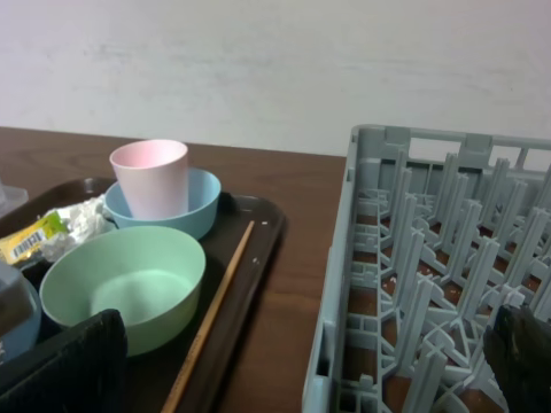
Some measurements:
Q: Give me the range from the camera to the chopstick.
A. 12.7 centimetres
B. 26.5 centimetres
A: B
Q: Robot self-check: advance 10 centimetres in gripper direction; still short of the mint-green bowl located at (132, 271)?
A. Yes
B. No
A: A
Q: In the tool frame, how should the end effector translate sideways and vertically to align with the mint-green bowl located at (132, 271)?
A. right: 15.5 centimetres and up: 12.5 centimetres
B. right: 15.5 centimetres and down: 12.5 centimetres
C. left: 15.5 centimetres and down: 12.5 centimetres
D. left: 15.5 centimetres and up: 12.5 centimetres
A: C
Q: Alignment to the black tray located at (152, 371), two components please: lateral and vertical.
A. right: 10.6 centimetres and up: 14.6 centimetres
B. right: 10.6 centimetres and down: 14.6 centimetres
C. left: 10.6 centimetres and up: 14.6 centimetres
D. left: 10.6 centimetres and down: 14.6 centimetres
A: D
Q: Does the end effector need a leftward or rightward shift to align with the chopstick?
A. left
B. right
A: A
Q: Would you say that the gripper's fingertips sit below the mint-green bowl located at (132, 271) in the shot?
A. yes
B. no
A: A
